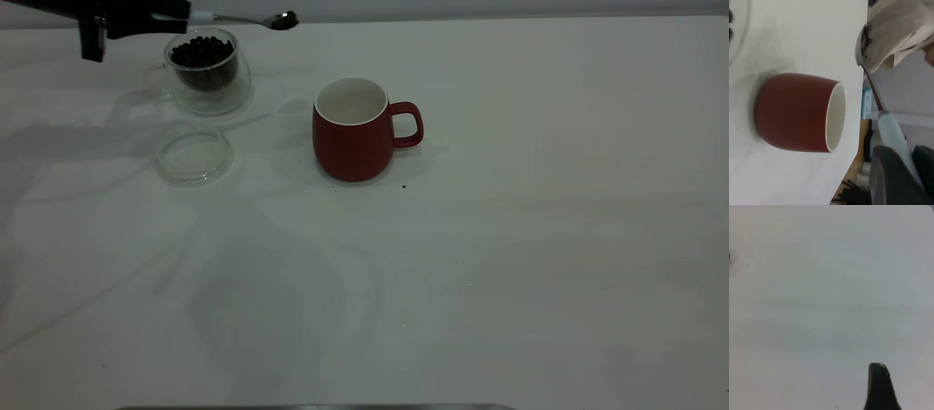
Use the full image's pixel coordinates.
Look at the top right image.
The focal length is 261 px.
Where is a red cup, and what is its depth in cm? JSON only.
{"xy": [797, 111], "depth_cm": 27.0}
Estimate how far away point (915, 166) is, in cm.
11.9
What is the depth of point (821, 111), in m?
0.262
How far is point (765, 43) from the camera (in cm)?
30.7
